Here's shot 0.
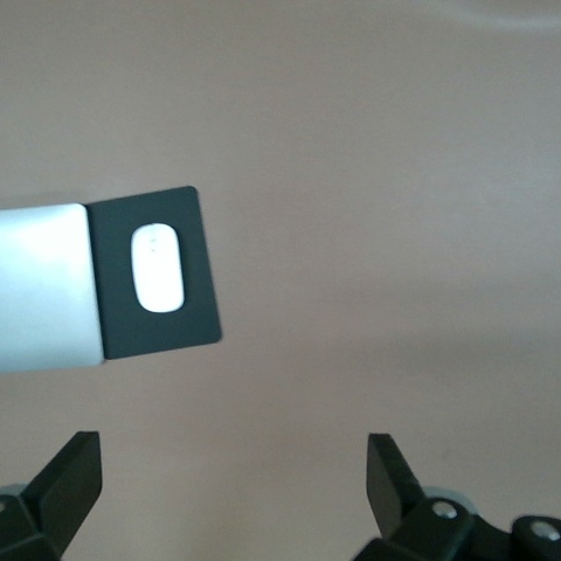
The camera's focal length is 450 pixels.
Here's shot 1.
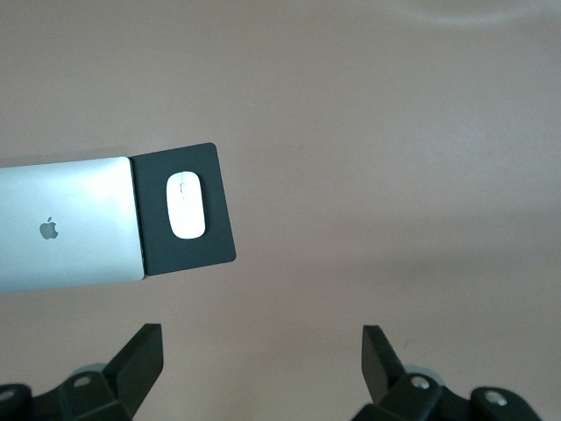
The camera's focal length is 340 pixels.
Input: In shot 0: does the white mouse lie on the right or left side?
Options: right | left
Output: left
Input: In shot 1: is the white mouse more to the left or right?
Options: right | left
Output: left
